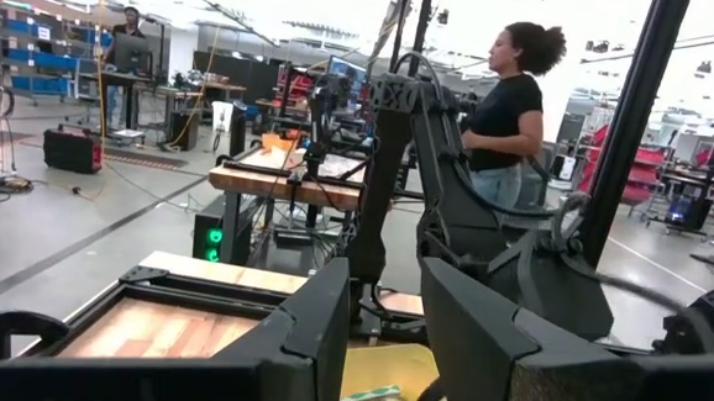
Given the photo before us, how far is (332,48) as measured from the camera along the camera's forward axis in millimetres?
5181

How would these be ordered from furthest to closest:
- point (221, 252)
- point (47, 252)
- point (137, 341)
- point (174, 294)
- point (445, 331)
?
point (47, 252) → point (221, 252) → point (174, 294) → point (137, 341) → point (445, 331)

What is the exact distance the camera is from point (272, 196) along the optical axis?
1.692 metres

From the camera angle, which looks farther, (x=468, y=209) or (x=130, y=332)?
(x=130, y=332)

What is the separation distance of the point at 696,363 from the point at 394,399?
0.535 meters

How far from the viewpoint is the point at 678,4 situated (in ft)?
1.768

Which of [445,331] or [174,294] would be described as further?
[174,294]

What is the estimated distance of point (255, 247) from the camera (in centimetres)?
258.6

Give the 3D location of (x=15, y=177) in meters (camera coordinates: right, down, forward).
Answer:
(-2.986, -0.205, 3.428)

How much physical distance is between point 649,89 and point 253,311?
0.687 meters

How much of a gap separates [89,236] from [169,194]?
46.80 inches

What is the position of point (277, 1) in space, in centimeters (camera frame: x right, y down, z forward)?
(-100.2, -249.1, 501.5)

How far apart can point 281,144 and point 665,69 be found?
199.6cm

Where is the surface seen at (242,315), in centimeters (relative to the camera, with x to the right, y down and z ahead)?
(-19.1, 19.2, 66.1)

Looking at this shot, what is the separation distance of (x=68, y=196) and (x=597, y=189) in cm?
407.7

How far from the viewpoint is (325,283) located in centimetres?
8.6

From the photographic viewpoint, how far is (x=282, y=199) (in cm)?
168.9

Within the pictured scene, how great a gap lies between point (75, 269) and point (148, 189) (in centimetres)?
178.9

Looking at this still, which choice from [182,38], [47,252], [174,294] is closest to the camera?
[174,294]

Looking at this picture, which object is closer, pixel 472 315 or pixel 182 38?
pixel 472 315

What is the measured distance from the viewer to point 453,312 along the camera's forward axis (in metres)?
0.081

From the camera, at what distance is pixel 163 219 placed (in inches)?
131.88

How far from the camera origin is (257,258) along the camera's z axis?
8.384ft
